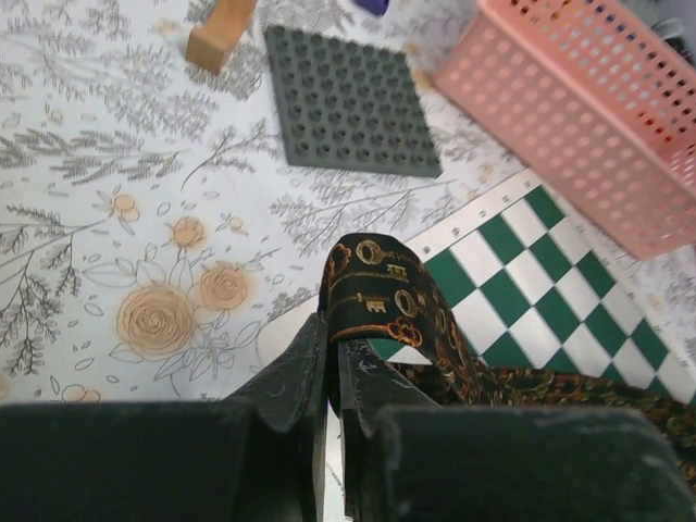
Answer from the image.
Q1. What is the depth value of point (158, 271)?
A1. Approximately 25.6 centimetres.

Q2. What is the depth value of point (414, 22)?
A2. Approximately 46.8 centimetres.

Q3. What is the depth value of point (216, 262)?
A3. Approximately 27.2 centimetres.

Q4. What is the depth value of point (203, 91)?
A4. Approximately 32.1 centimetres.

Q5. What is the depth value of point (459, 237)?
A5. Approximately 36.3 centimetres.

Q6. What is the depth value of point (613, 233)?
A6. Approximately 44.4 centimetres.

